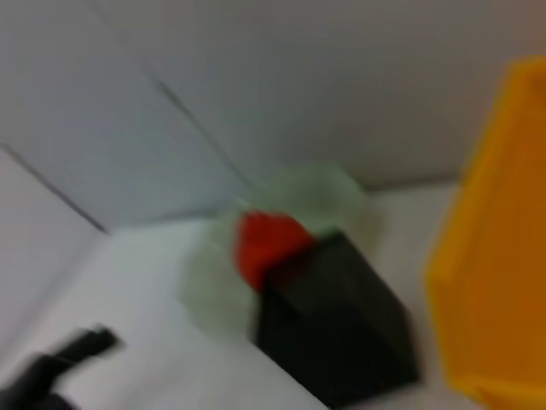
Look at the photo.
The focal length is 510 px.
Question: Please determine whether the spot at pixel [345, 290] is closer to the camera than the spot at pixel [23, 38]. Return a boolean.
Answer: true

Question: What is the depth value of the spot at pixel [426, 371]? Answer in m. Number only.
Answer: 0.37

Question: camera distance: the spot at pixel [96, 166] less than the spot at pixel [183, 14]? Return a boolean.
Answer: false

Question: What's the distance to the spot at pixel [441, 153] from the camera position? Answer in m. Number only.
Answer: 0.48

Question: Range to the spot at pixel [30, 248]? Answer in m. Number only.
Answer: 0.87

